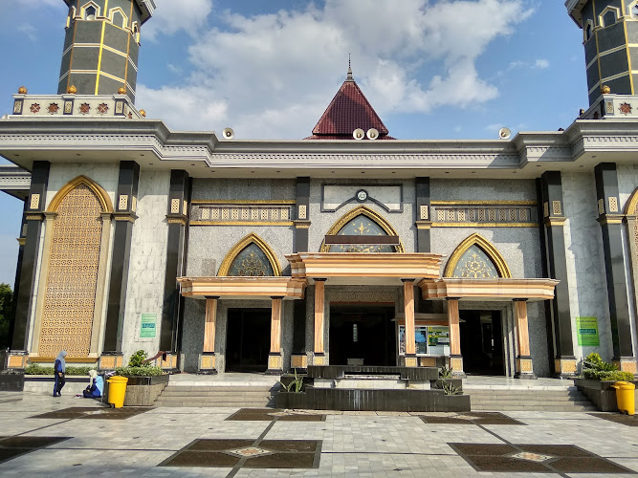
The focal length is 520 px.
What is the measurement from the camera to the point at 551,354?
16688 millimetres

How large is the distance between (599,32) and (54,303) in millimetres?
20366

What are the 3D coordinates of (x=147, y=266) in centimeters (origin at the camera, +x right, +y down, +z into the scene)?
(-564, 90, 1723)

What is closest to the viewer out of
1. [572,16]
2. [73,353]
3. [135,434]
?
[135,434]

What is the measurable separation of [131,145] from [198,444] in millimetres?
10949

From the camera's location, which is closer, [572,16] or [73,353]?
[73,353]

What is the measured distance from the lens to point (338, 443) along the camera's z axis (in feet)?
27.2

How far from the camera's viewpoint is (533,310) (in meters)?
17.3

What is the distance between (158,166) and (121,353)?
246 inches

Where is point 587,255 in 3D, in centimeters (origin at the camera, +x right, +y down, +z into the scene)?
(867, 54, 1688)

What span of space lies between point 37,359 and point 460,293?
1298 cm

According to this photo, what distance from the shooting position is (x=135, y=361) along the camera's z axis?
1362 centimetres

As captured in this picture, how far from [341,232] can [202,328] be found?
5.74 m

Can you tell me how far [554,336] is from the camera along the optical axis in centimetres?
1656

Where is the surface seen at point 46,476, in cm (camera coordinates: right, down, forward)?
(-323, 281, 619)

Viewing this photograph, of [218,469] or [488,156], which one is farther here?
[488,156]

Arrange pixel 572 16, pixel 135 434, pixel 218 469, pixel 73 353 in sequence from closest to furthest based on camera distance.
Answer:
pixel 218 469 < pixel 135 434 < pixel 73 353 < pixel 572 16

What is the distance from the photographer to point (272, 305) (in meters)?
16.8

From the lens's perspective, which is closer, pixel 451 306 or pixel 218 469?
pixel 218 469

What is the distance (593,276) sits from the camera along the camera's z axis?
16719 mm

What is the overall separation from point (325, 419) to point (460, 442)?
3199 millimetres

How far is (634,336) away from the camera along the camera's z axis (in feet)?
51.8

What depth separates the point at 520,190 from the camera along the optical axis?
1817 centimetres
